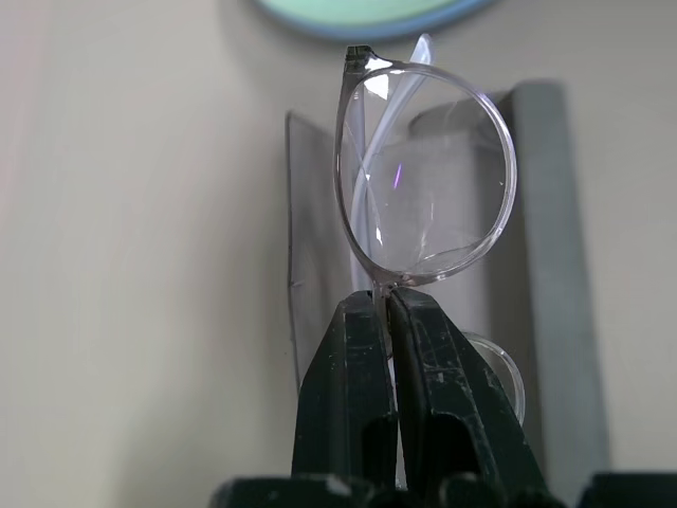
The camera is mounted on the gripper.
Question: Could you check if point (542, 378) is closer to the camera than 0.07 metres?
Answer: No

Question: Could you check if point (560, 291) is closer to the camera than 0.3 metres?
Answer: Yes

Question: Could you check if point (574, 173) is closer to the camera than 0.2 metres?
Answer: Yes

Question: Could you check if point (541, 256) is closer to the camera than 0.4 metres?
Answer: Yes

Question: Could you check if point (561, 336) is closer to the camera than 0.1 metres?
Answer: No

